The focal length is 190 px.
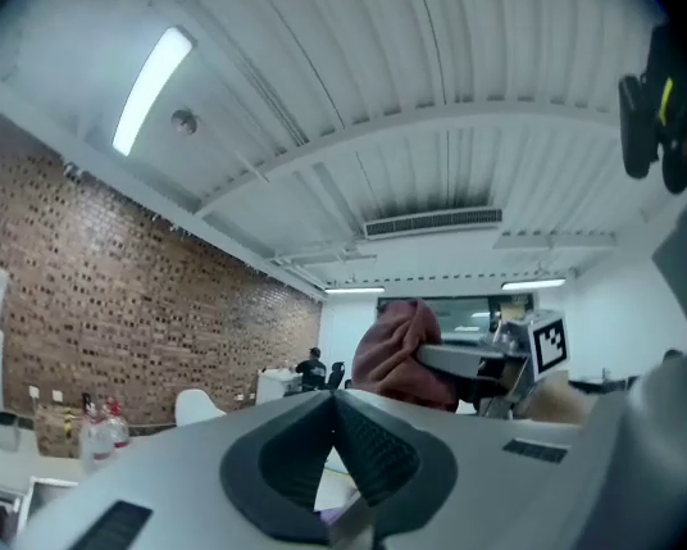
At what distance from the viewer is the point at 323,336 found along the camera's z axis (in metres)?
5.431

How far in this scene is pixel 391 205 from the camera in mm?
2517

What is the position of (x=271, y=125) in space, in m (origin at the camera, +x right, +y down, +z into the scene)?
(-0.681, -1.468, 1.554)

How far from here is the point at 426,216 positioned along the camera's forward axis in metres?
2.232

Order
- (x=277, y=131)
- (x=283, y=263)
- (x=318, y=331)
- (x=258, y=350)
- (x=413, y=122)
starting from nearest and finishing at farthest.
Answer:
(x=413, y=122)
(x=277, y=131)
(x=258, y=350)
(x=283, y=263)
(x=318, y=331)

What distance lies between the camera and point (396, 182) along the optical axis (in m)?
2.149

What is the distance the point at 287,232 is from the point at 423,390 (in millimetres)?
3400

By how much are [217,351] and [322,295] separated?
338.2 centimetres

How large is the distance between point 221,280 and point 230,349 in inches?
47.05

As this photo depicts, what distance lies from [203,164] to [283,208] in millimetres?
1236

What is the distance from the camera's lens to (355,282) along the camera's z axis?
5309 mm

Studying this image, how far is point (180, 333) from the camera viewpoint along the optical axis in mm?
2104

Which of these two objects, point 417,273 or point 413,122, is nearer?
point 413,122

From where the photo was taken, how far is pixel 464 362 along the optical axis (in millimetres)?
178

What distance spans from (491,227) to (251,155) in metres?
2.931

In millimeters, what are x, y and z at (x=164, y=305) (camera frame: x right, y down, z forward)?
(-2386, 366, 1969)

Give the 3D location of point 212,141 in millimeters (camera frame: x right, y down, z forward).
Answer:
(-1417, -1503, 1648)

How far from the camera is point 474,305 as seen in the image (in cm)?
461.8

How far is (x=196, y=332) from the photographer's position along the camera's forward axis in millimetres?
2341

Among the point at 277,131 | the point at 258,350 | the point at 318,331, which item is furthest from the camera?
the point at 318,331

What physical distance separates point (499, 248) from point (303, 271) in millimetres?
3906

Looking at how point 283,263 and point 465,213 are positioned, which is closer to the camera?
point 465,213

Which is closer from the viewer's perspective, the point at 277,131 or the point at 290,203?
the point at 277,131
